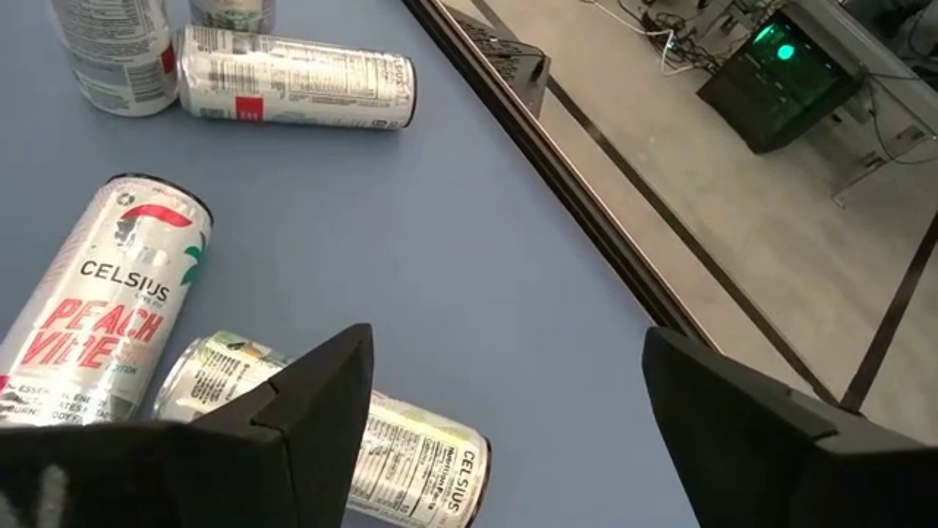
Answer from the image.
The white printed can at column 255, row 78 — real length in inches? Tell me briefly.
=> 6.1 inches, roughly.
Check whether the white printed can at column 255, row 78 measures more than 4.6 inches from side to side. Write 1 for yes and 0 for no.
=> 0
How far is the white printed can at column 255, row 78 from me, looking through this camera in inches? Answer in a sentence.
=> It's about 12.2 inches away.
